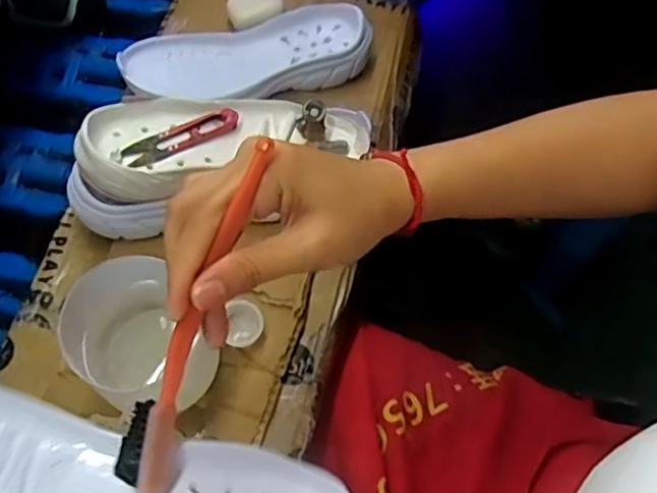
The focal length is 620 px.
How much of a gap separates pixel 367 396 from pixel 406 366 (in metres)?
0.057

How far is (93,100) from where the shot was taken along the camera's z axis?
64.8 centimetres

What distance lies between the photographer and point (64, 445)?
0.284 metres

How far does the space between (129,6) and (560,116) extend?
563 millimetres

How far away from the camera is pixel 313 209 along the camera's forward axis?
0.910ft

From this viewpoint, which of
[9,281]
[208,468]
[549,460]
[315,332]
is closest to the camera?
[208,468]

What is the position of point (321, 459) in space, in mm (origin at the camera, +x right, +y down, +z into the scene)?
(-5, 161, 463)

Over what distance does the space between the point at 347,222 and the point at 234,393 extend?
22.1cm

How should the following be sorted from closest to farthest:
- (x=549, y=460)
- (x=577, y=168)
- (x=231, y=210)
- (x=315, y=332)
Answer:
(x=231, y=210)
(x=577, y=168)
(x=549, y=460)
(x=315, y=332)

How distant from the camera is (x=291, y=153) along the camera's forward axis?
27.6 centimetres

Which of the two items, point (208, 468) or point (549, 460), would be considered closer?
point (208, 468)

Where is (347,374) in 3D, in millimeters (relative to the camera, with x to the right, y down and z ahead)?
(16, 107, 517)

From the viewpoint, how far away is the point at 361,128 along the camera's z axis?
1.748ft

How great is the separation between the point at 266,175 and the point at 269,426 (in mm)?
243

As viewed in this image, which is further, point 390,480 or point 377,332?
point 377,332

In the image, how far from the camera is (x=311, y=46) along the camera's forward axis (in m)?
0.610

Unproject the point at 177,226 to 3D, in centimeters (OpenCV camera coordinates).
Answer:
(-7.4, -1.0, 29.6)

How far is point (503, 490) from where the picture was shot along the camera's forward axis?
43.8 cm

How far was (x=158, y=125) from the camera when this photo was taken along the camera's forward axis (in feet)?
1.615

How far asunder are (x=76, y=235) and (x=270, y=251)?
302 millimetres

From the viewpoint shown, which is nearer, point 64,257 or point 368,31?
point 64,257

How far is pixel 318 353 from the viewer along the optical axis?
481 mm

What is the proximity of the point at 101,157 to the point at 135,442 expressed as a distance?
0.235m
